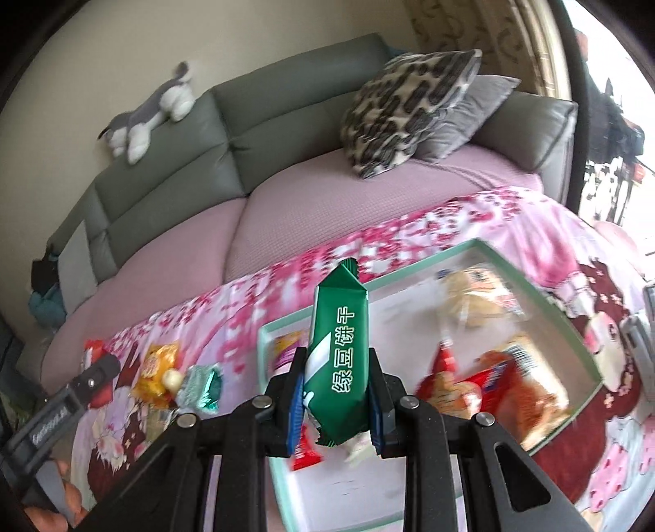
Prompt: I need the actual distance from the grey sofa at <262, 123> to the patterned cushion at <405, 107>, not the on-screen one.
Response: ~0.639 meters

Prompt: I need the actual distance from the tray at <409, 314> to the cloth at <450, 217>, not the on-screen one.
Response: ~0.201 meters

Prompt: I need the actual distance from the plush toy at <152, 115> to pixel <175, 386>, not the on-screen one.
Response: ~1.197 meters

Prompt: I need the actual distance from the teal wrapper at <203, 387> to the green biscuit pack at <340, 356>, not the on-screen one.
Response: ~0.237 meters

